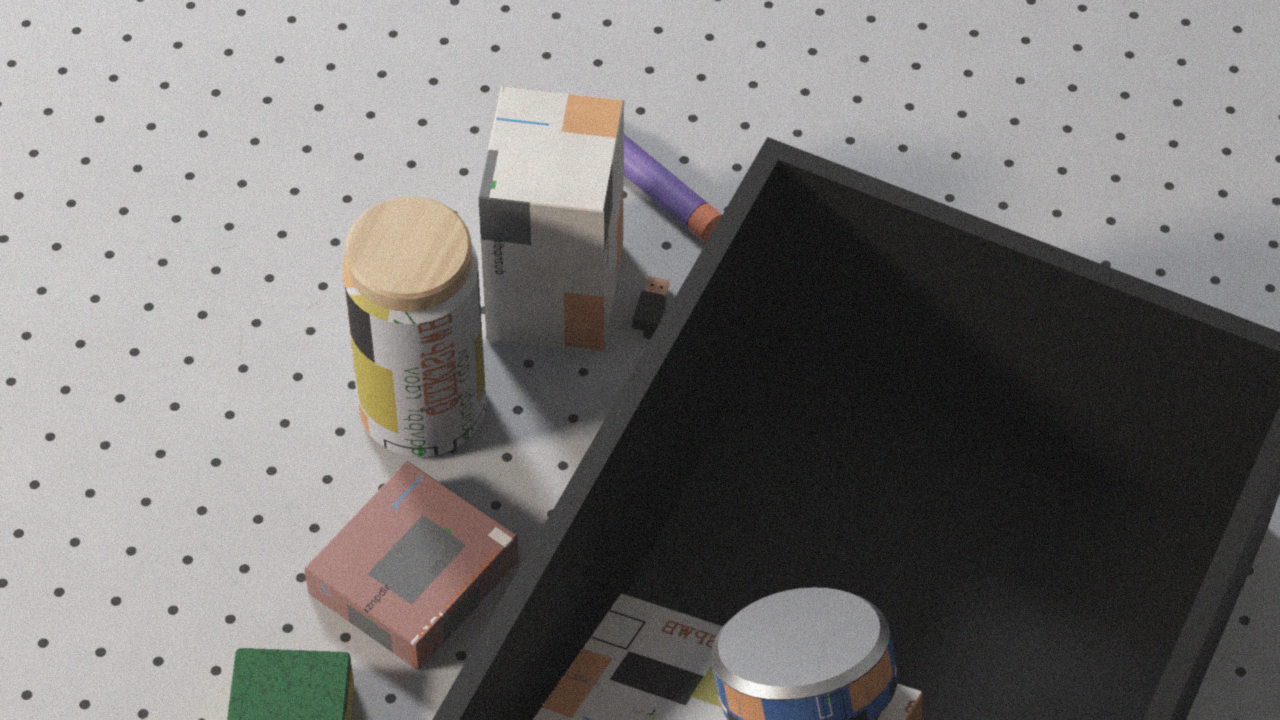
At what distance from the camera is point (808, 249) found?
5.435 feet

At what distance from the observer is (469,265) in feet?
5.242

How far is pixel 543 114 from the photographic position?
1669 millimetres

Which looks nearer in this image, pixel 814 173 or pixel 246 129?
pixel 814 173

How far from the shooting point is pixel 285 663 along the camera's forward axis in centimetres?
160.2

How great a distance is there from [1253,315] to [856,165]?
24.0 centimetres

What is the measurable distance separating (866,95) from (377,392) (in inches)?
14.55

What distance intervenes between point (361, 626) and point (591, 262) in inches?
8.88

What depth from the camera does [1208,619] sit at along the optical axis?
146.2 cm

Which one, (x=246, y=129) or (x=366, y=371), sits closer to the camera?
(x=366, y=371)

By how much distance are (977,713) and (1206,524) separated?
171 millimetres

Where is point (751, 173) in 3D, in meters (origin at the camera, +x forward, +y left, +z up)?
(1.602, -0.056, 0.094)

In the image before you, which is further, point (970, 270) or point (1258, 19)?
point (1258, 19)

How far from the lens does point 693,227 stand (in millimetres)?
1778

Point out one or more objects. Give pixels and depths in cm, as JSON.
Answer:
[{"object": "box", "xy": [412, 565], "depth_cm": 163.8}, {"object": "USB stick", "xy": [651, 305], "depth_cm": 175.0}]

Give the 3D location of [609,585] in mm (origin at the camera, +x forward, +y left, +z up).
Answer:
(1613, 16, -115)

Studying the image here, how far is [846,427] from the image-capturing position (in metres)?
1.716

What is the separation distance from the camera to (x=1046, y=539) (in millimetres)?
1678
